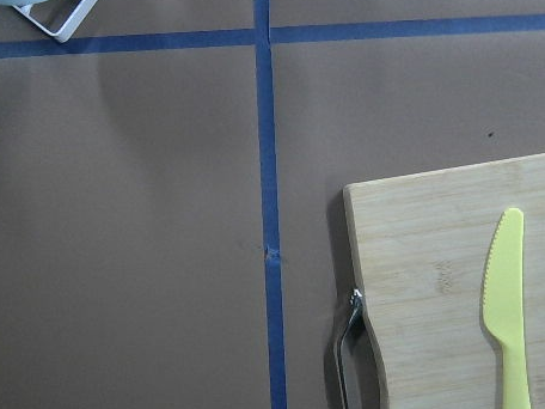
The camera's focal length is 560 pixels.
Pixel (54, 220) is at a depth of 13.0 in.
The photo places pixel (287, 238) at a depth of 13.4 in.
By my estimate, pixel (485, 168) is 13.2 in from the camera.
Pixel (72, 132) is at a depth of 13.1 in.
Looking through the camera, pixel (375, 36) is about 13.7 in away.
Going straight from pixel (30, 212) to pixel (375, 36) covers 9.3 in.
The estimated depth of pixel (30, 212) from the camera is 13.0 in.
